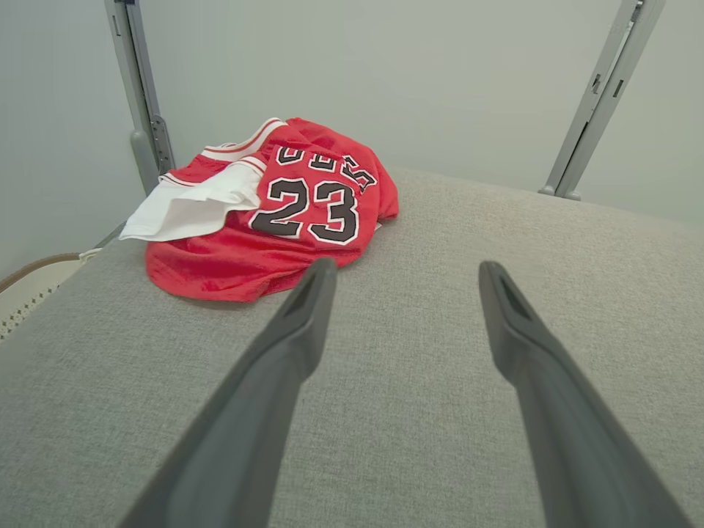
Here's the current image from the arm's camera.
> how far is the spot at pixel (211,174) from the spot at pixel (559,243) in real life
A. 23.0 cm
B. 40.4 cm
B
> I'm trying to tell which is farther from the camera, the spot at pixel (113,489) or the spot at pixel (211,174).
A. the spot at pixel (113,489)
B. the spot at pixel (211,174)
B
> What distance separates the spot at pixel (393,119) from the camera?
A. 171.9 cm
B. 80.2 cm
B
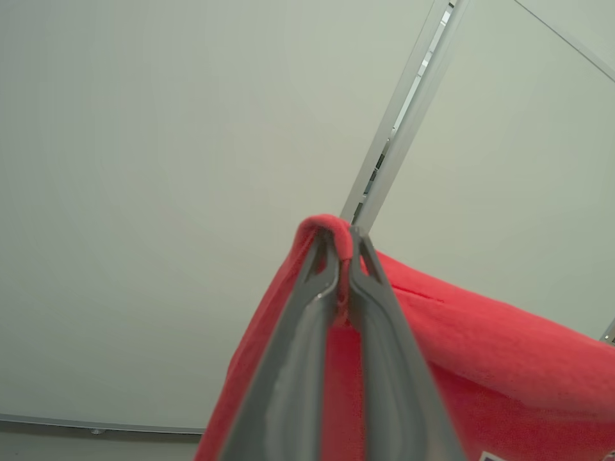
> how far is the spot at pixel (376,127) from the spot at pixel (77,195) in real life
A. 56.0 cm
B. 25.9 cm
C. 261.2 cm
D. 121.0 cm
A
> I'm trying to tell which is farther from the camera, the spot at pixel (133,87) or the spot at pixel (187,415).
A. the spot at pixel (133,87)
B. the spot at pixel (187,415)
B
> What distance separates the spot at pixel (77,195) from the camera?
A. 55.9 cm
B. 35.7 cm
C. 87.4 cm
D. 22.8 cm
A
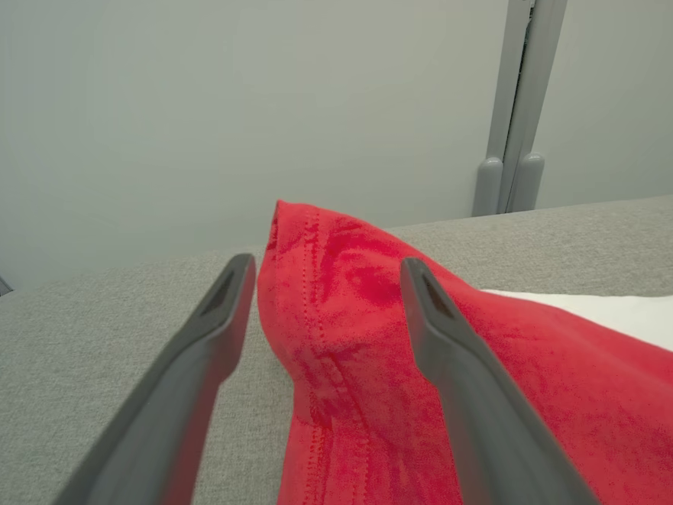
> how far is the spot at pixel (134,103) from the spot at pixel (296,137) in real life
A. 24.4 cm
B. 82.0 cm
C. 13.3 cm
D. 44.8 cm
A
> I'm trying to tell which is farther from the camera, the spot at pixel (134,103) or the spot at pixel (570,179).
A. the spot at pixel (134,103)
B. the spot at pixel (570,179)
B
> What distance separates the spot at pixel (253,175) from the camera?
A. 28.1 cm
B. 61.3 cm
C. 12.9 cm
B
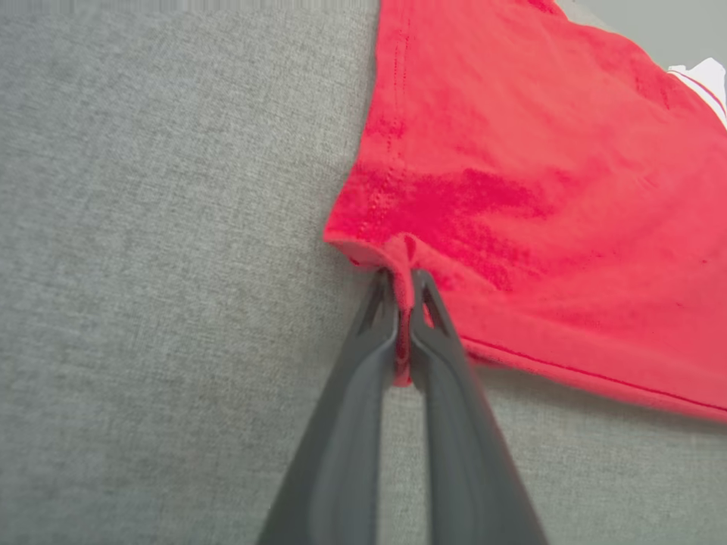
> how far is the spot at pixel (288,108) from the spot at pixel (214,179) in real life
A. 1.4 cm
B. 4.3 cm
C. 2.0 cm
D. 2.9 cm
B
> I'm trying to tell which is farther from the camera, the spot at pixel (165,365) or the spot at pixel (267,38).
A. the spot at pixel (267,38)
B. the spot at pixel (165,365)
A
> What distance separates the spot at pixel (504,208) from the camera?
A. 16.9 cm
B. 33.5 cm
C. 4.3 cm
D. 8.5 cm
A
